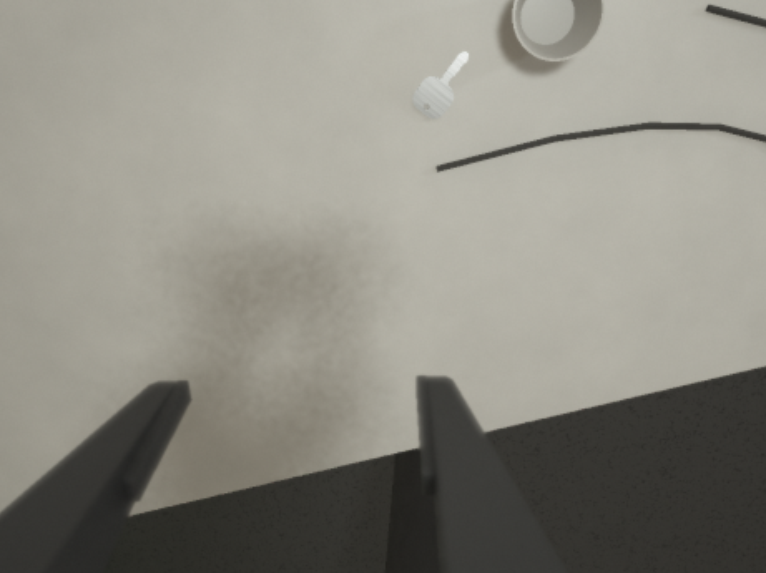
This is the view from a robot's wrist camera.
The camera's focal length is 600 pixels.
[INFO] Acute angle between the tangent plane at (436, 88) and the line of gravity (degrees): 89 degrees
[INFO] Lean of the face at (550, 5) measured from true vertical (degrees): 90 degrees
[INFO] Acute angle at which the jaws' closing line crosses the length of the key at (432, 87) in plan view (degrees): 53 degrees
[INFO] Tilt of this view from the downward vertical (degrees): 22 degrees
